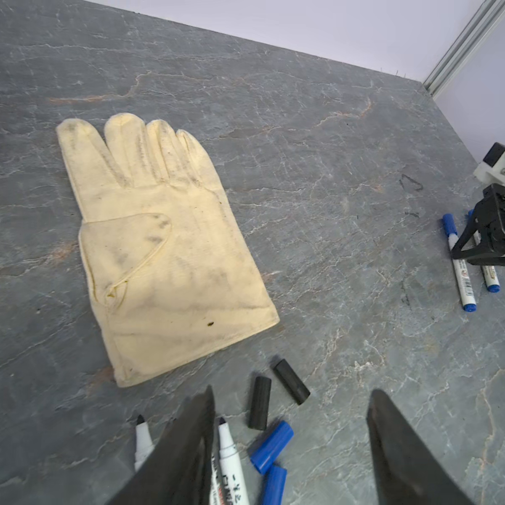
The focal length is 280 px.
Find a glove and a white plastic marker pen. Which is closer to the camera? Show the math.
Glove: at (179, 297), depth ≈ 23.8 cm
White plastic marker pen: at (460, 265), depth ≈ 39.0 cm
Depths: 23.8 < 39.0
Answer: glove
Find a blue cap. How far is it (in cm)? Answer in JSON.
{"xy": [263, 456], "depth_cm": 20.1}
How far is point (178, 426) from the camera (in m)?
0.069
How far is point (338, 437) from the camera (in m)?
0.236
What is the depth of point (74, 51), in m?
0.333
